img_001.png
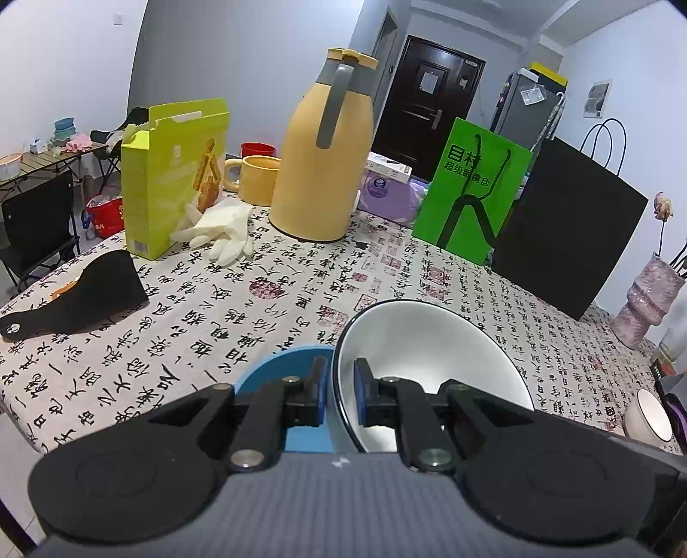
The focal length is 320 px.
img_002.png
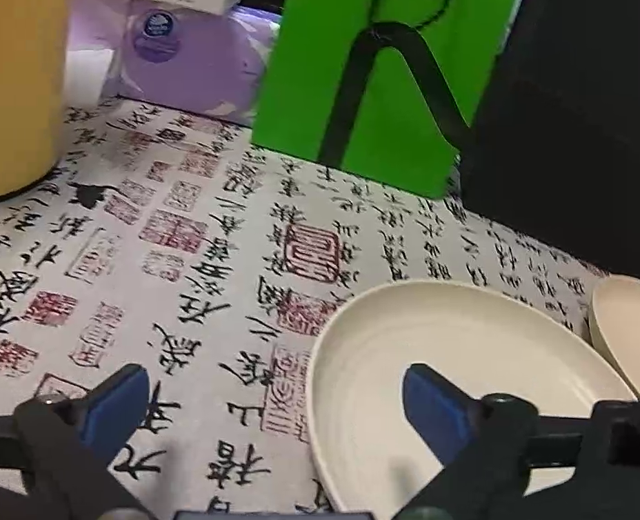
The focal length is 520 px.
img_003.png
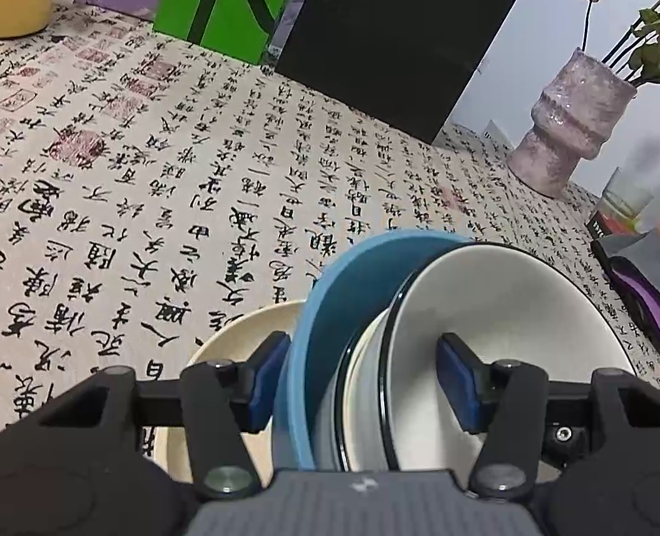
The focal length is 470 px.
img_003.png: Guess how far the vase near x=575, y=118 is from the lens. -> 64.5 centimeters
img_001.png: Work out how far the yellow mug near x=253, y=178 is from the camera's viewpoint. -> 58.6 centimeters
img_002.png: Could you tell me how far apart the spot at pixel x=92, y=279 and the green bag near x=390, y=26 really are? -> 29.2 centimeters
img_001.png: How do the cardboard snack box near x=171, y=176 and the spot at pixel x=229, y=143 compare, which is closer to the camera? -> The cardboard snack box near x=171, y=176
